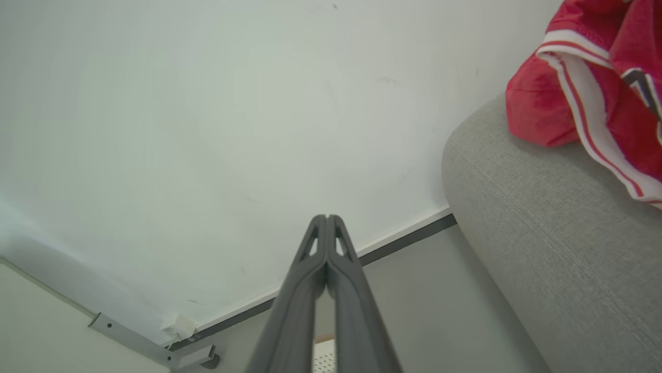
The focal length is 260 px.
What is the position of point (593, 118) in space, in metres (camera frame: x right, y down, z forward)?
(0.224, -0.056, 0.204)

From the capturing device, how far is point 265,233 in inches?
27.66

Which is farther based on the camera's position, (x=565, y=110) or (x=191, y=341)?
(x=191, y=341)

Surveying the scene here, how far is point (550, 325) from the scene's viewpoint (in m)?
0.232

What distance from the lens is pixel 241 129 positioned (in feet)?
1.811

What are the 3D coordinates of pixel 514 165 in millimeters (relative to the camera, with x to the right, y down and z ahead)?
(213, -23, 287)

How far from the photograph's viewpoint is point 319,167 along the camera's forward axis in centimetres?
60.4

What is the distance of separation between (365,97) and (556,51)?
359 mm

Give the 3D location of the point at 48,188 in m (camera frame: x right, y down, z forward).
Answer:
(-0.720, 0.009, 0.621)

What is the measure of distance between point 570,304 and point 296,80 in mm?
508

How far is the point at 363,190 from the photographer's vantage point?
64.1 centimetres

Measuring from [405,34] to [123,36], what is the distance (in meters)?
0.529

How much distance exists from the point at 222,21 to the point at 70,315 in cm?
84.7

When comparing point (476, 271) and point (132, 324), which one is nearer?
point (476, 271)

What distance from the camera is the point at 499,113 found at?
35.2 cm

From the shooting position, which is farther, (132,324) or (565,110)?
(132,324)

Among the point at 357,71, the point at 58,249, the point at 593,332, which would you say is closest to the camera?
the point at 593,332

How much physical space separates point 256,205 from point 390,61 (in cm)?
45.4

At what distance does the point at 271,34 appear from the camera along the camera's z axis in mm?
465

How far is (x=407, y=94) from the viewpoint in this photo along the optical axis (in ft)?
1.723

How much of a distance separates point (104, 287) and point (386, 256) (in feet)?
3.002

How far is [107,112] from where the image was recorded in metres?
0.529

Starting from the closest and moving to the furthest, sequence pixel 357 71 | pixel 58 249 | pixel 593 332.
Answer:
pixel 593 332 < pixel 357 71 < pixel 58 249
